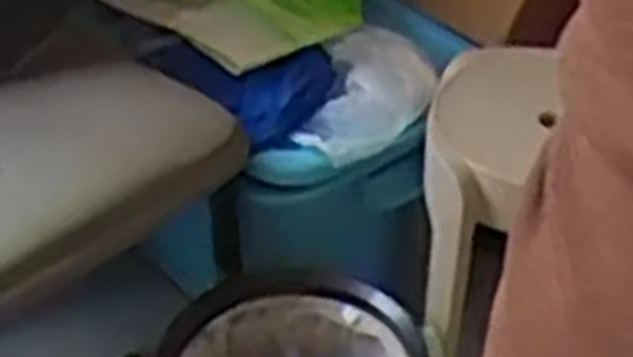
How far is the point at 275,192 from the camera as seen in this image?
4.564ft

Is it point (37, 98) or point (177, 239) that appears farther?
point (177, 239)

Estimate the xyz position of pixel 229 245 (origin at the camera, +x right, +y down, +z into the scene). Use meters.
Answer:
(-0.097, 0.075, 1.515)

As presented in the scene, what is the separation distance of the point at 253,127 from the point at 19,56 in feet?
0.829

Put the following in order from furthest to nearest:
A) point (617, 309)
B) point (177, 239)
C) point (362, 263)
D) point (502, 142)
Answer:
1. point (177, 239)
2. point (362, 263)
3. point (502, 142)
4. point (617, 309)

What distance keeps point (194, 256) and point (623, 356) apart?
157.4cm

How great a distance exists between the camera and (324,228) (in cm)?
148.2

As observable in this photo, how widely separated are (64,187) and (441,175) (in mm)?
383

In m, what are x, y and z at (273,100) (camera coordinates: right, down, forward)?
(-0.047, -0.085, 1.462)

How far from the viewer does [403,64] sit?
1.529 m

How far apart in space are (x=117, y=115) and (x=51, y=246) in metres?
0.194

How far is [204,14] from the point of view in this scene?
1.551m

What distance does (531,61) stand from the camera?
1.410 m

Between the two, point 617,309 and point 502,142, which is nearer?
point 617,309

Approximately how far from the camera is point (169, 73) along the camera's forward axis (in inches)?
58.96

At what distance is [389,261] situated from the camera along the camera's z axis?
4.780 ft

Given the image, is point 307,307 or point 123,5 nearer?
point 307,307

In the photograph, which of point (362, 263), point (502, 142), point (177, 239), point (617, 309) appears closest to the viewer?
point (617, 309)

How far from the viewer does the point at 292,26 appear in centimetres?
158.4

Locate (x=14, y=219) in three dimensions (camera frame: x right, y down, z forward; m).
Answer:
(-0.282, 0.038, 1.256)

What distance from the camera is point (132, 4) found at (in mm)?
1564

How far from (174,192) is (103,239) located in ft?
0.327

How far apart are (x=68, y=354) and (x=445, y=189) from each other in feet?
1.865
